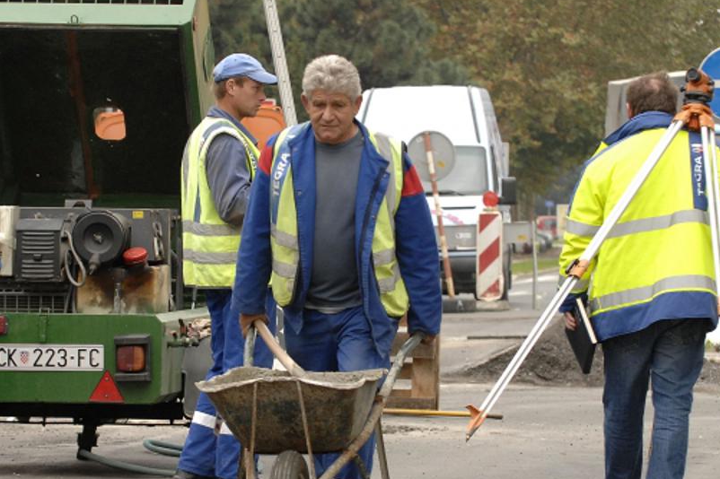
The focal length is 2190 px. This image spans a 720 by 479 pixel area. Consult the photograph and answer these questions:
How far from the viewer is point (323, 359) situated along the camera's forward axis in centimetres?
814

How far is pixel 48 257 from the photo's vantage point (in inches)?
422

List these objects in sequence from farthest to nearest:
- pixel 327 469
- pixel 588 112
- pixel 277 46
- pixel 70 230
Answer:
pixel 588 112, pixel 277 46, pixel 70 230, pixel 327 469

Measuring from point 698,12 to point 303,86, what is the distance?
55.9m

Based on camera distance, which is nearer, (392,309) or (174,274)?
(392,309)

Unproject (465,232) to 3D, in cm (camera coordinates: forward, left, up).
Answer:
(2929, -141, 9)

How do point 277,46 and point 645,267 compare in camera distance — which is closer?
point 645,267

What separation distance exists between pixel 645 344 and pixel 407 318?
48.5 inches

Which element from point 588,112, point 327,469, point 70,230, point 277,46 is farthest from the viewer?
point 588,112

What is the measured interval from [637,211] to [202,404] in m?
2.12

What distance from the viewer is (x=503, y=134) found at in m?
59.4

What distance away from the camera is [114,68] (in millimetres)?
11733

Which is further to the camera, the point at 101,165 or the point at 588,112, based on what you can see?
the point at 588,112

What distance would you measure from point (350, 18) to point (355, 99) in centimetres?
3571

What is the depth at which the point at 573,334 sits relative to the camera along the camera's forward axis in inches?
357

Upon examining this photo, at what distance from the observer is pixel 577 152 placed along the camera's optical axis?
6356 centimetres

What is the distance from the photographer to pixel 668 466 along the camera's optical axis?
8747 millimetres

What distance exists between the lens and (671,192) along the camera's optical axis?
29.3ft

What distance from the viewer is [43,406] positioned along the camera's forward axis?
416 inches

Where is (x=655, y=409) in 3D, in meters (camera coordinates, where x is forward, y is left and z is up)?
(8.92, -1.20, -0.69)

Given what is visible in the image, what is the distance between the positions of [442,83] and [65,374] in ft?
116

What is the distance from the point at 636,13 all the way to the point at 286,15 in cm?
1981

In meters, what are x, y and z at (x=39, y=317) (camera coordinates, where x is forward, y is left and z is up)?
(10.44, 1.53, -0.37)
